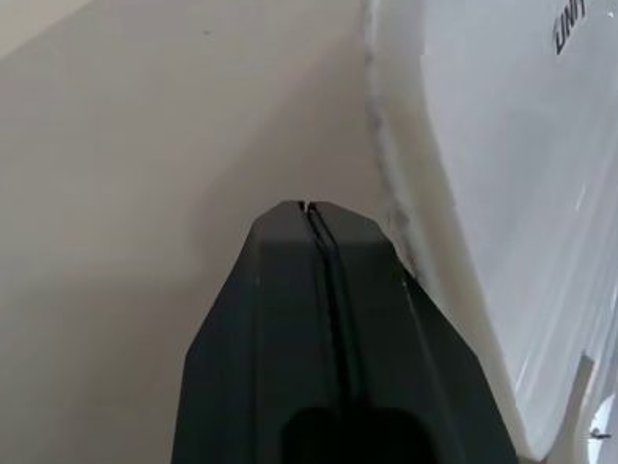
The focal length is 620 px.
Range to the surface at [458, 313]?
8.2 cm
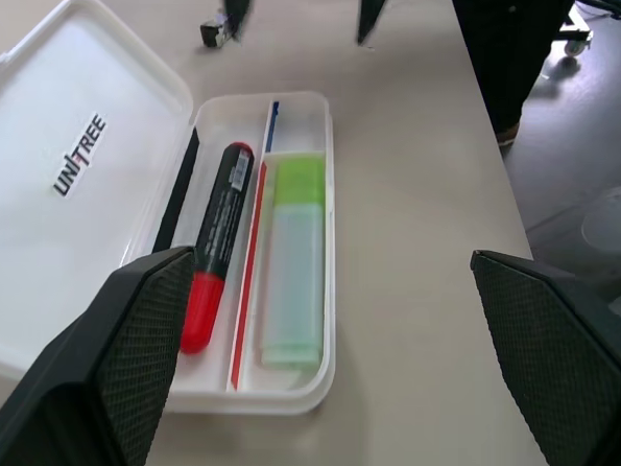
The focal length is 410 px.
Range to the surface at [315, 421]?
15.4 cm
